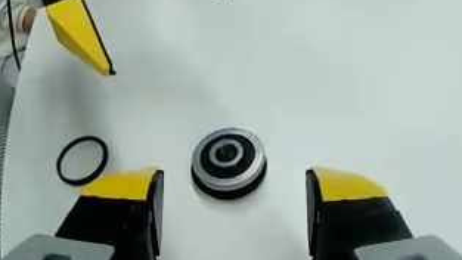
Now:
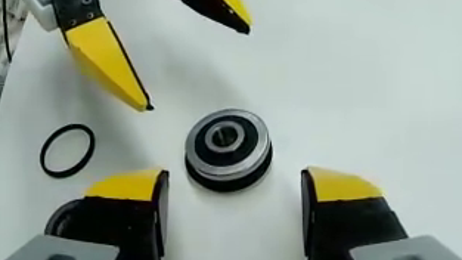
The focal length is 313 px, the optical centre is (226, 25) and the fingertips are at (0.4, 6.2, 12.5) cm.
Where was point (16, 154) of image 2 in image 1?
[31, 162]
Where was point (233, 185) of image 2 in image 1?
[233, 194]
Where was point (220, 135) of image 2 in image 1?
[222, 151]
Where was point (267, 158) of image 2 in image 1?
[263, 171]
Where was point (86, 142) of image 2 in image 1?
[100, 153]
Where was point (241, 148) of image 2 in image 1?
[240, 163]
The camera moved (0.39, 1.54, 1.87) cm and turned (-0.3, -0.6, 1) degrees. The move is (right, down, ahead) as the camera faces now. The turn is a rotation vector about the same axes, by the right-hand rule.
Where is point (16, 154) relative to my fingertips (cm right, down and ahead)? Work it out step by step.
In image 1: (31, 162)
Lens distortion: too large to triangulate
Depth by eye ≈ 17.4 cm
Right of the camera ≈ -15.0 cm
Down from the camera ≈ 9.3 cm
From the fingertips = (right, down, depth) − fingertips = (-15.0, 9.3, 17.4) − (0.4, 6.2, 12.5) = (-15.4, 3.1, 4.9) cm
Between the fingers? no
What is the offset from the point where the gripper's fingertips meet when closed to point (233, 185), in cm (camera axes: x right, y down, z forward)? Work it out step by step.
In image 1: (233, 194)
Lens distortion: too large to triangulate
Depth by eye ≈ 13.0 cm
Right of the camera ≈ 0.3 cm
Down from the camera ≈ 7.3 cm
From the fingertips = (right, down, depth) − fingertips = (0.3, 7.3, 13.0) − (0.4, 6.2, 12.5) = (-0.1, 1.1, 0.5) cm
Between the fingers? maybe
